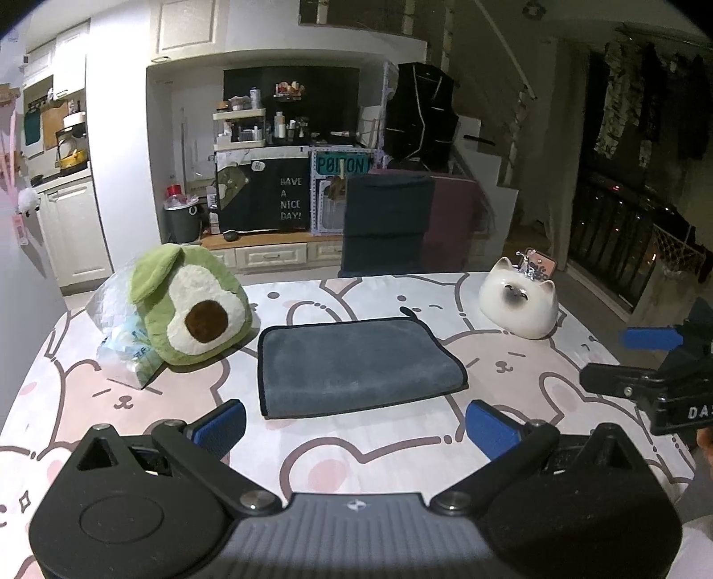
Prompt: I'm trying to figure out if the dark grey towel or the bunny-print tablecloth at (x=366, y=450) is closer to the camera. Which? Answer in a sentence.
Response: It looks like the bunny-print tablecloth is nearer.

Prompt: In terms of distance to the camera, which is greater: the white ceramic cat or the green avocado plush? Tell me briefly.
Response: the white ceramic cat

